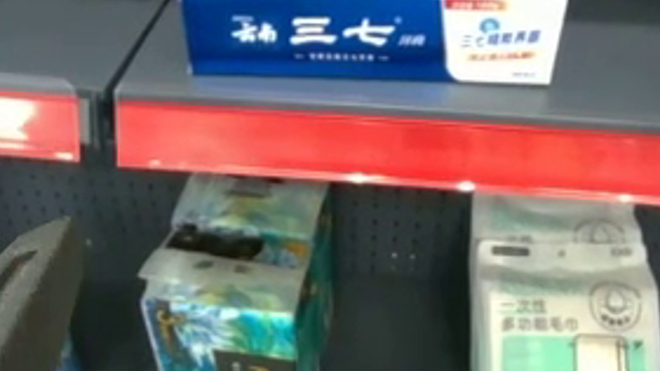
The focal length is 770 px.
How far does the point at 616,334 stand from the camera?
72.2cm

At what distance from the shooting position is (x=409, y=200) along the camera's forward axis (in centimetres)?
87.0

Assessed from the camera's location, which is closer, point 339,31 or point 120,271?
point 339,31

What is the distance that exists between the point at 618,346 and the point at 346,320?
29.5 centimetres

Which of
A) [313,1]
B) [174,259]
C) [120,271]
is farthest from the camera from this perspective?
[120,271]

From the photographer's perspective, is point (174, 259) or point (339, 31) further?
point (174, 259)

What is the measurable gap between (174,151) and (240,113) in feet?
0.157

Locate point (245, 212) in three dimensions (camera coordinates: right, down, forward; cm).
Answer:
(-7.5, 2.7, 71.3)

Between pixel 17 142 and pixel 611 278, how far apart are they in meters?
0.556

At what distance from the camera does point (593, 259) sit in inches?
30.24

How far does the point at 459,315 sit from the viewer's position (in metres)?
0.877

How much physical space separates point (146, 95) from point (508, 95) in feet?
0.723

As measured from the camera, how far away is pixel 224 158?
18.73 inches

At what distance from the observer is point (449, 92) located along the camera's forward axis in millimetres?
482

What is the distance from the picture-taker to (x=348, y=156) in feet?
1.535

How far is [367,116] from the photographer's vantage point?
1.523ft

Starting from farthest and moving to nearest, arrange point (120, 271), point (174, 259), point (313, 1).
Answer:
point (120, 271)
point (174, 259)
point (313, 1)

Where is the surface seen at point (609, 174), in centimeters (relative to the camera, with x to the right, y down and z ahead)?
(16.6, -0.5, 45.5)

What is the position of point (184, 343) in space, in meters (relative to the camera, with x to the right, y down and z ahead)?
(-0.124, 0.139, 0.655)

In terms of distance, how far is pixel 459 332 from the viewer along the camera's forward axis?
85.6 centimetres

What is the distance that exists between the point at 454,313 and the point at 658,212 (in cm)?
24.6

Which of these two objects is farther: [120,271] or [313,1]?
[120,271]

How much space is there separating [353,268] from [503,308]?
245 mm
